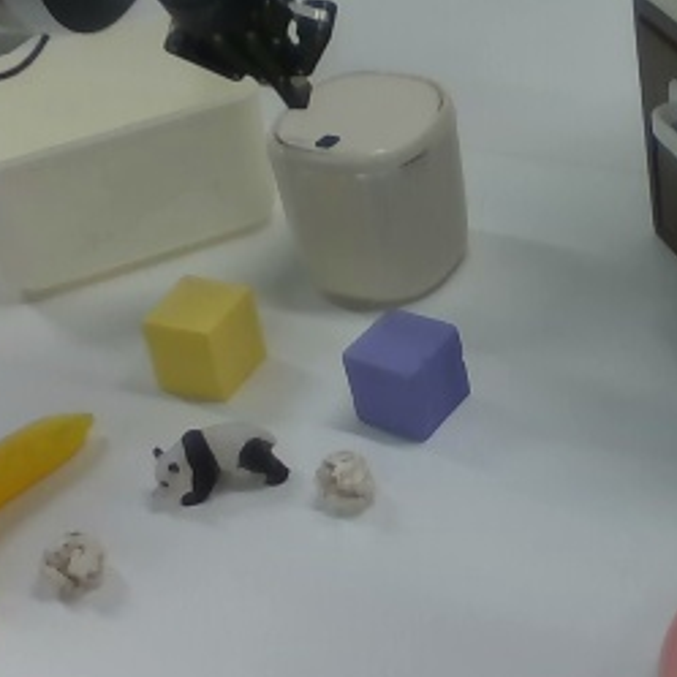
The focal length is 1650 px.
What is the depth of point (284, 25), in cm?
109.2
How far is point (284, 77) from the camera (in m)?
1.143
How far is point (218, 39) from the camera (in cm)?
110.1
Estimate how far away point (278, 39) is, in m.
1.107
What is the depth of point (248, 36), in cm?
109.3
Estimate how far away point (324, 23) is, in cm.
109.1
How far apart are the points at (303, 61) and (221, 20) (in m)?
0.084
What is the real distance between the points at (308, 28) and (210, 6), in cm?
8.1
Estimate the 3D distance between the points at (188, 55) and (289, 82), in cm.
7.2
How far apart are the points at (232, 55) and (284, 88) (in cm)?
5.2
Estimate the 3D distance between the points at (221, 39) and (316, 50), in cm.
6.3
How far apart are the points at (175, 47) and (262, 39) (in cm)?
7.3
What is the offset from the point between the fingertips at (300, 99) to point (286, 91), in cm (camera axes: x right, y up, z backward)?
-0.7, 0.4, 2.6
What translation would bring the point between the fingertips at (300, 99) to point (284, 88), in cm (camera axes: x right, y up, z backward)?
-0.8, 0.5, 2.9
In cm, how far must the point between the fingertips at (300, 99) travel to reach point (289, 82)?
3.2
